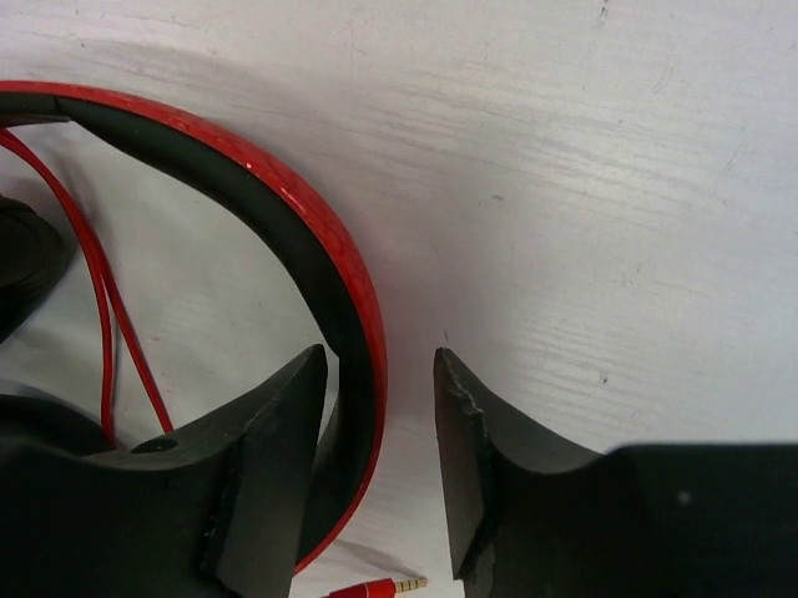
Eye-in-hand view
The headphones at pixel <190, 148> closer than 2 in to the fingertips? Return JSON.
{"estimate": false}
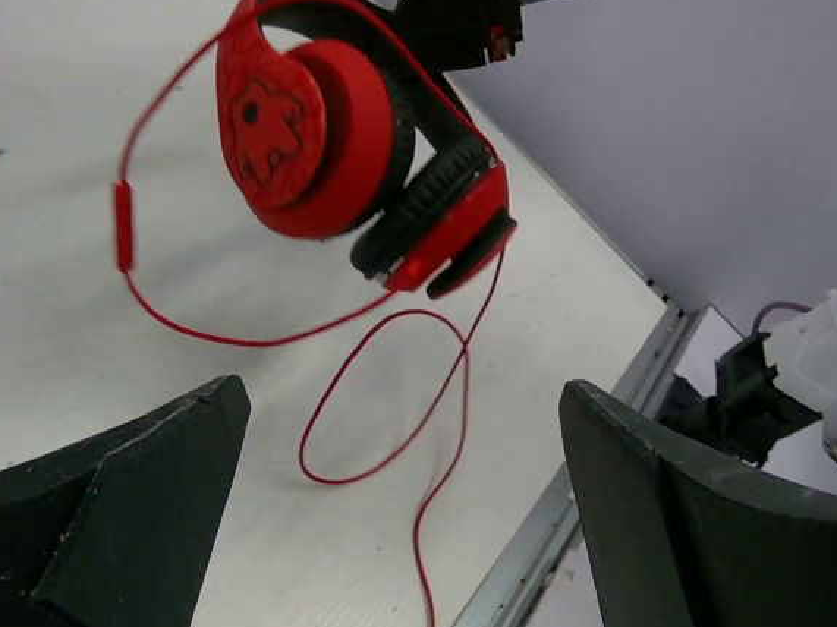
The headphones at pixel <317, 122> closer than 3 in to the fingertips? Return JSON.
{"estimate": false}
